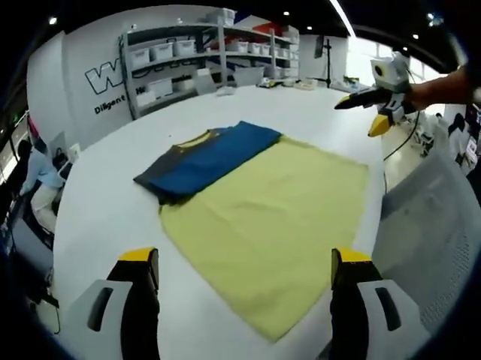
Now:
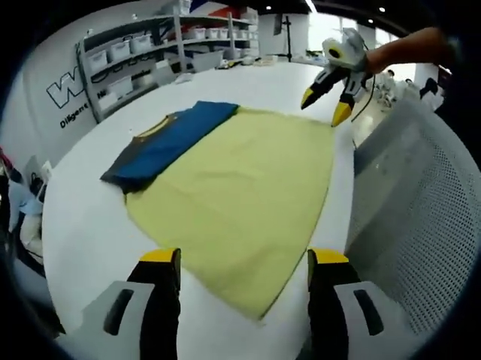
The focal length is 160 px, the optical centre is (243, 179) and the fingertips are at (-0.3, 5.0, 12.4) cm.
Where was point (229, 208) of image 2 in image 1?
[263, 241]
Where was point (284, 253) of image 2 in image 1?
[304, 292]
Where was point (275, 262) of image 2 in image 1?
[296, 298]
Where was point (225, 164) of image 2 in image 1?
[264, 196]
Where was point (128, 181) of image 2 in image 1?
[166, 193]
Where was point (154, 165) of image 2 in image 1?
[194, 182]
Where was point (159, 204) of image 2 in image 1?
[196, 224]
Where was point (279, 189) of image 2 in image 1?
[311, 230]
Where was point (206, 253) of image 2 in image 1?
[234, 278]
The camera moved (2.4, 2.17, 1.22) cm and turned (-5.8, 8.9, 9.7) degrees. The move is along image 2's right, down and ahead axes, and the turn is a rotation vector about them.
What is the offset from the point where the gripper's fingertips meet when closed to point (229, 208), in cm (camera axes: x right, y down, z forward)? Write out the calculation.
Match in image 1: (263, 241)
Lens distortion: too large to triangulate
Estimated depth ≈ 18.7 cm
Right of the camera = (x - centre x) * depth / focal length = (229 - 243) * 18.7 / 160 = -1.6 cm
Down from the camera = (y - centre y) * depth / focal length = (208 - 179) * 18.7 / 160 = 3.4 cm
Offset = (right, down, depth) - fingertips = (-1.6, 3.4, 18.7) - (-0.3, 5.0, 12.4) = (-1.3, -1.6, 6.3) cm
Would the fingertips close on that exact spot? no
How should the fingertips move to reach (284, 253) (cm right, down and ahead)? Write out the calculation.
Match in image 1: (304, 292)
Lens distortion: too large to triangulate
Estimated depth ≈ 14.3 cm
Right of the camera ≈ 4.0 cm
Down from the camera ≈ 7.4 cm
Offset = (right, down, depth) - fingertips = (4.0, 7.4, 14.3) - (-0.3, 5.0, 12.4) = (4.3, 2.4, 1.9) cm
Would the fingertips close on that exact spot? no
